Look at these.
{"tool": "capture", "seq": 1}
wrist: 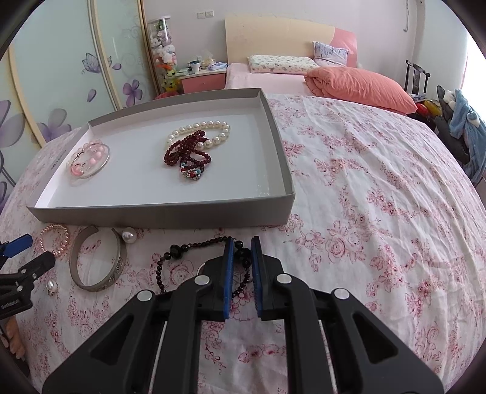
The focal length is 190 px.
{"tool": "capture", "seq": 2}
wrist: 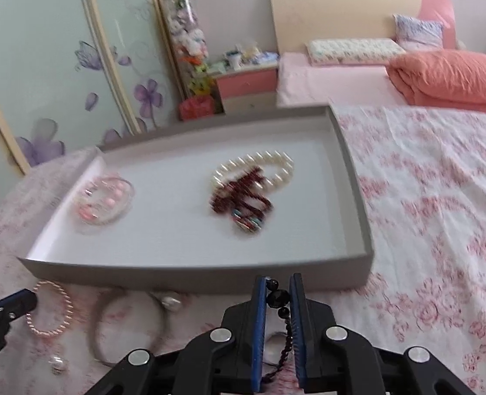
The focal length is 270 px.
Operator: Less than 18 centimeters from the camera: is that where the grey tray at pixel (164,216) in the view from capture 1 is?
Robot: Yes
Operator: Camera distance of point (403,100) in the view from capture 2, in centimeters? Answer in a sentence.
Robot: The distance from the camera to point (403,100) in the view from capture 2 comes out to 99.6 centimeters.
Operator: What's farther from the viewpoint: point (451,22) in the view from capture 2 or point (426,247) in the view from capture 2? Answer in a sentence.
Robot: Between point (451,22) in the view from capture 2 and point (426,247) in the view from capture 2, the greater distance from the camera belongs to point (451,22) in the view from capture 2.
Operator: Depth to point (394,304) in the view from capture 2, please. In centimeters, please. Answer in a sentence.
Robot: The photo places point (394,304) in the view from capture 2 at a depth of 13.2 centimeters.
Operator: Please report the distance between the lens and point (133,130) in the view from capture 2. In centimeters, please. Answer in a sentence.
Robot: As far as I can tell, point (133,130) in the view from capture 2 is 157.3 centimeters from the camera.
